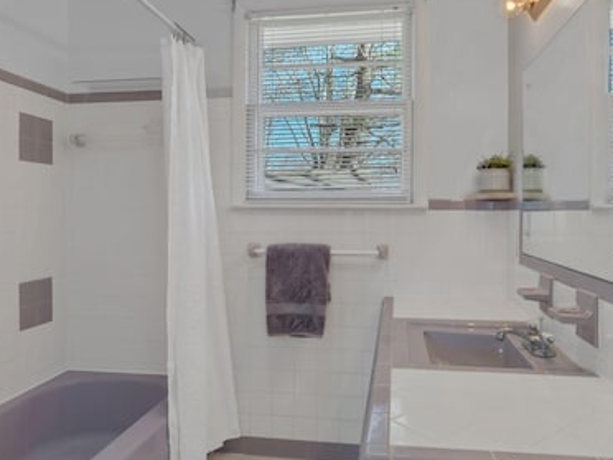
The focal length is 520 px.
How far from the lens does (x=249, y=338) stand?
2.65 m

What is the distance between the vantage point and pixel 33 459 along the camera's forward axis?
2337mm

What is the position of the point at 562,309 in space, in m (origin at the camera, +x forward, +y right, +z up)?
(1.52, 0.70, -0.21)

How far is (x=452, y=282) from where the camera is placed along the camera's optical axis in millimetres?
2528

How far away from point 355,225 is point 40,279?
1.58 metres

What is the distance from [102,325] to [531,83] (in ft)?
7.63

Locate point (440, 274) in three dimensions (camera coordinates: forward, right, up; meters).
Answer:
(2.53, 0.62, -0.20)

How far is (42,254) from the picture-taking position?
2.52 m

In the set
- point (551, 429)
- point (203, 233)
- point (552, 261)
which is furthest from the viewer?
point (203, 233)

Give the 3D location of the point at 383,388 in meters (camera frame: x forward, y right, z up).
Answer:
(1.28, 0.18, -0.37)

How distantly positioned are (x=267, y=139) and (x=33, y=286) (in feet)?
4.45

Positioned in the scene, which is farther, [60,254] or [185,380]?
[60,254]

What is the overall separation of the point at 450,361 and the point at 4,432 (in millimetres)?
1874

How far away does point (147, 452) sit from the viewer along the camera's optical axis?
6.51 ft

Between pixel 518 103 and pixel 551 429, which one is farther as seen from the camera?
pixel 518 103

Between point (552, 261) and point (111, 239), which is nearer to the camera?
point (552, 261)

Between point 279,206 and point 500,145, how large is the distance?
107 cm

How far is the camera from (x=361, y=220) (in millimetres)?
2554

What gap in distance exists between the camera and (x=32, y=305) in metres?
2.45

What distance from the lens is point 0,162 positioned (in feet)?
7.22

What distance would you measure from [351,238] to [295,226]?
0.91 feet

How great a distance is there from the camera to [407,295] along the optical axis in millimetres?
2551

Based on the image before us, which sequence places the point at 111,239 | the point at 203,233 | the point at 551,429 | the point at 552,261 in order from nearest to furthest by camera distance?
the point at 551,429
the point at 552,261
the point at 203,233
the point at 111,239
